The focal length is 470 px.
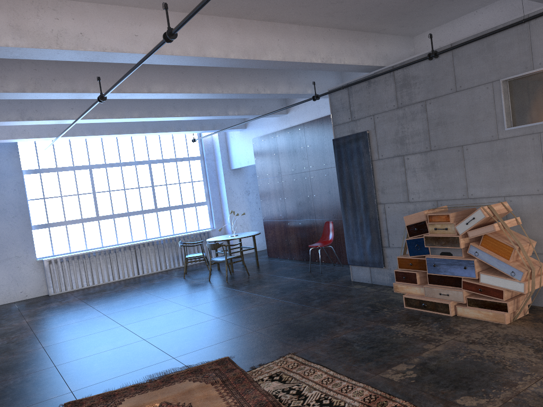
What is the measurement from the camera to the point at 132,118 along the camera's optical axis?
352 inches

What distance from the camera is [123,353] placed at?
19.4ft

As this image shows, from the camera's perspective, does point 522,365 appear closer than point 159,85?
Yes

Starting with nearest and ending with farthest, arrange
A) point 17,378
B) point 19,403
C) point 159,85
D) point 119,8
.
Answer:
point 19,403 → point 119,8 → point 17,378 → point 159,85

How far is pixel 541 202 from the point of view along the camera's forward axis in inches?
212

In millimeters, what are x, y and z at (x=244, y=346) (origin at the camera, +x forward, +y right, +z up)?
(5528, -555, -1568)

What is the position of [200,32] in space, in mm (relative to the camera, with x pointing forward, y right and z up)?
(5584, -1088, 2162)

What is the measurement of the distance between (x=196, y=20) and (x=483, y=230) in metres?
4.09

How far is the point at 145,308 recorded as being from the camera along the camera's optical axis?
8.31 meters

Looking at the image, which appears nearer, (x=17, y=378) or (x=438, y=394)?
(x=438, y=394)

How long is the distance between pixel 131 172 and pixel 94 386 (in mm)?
8407

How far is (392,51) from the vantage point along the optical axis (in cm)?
746

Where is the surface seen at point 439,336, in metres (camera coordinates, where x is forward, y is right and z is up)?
(5.01, 1.58, -1.31)

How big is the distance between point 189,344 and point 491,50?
5.15 meters

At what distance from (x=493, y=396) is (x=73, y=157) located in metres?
11.0

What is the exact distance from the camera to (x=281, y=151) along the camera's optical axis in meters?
11.3

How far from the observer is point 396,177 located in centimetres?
710

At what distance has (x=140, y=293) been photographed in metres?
9.71

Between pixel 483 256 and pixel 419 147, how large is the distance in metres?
2.04

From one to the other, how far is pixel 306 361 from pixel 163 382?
4.74 feet

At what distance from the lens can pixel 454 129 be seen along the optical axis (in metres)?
6.17

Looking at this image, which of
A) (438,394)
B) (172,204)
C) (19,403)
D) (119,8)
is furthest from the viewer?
(172,204)

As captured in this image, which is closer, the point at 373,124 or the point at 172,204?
the point at 373,124
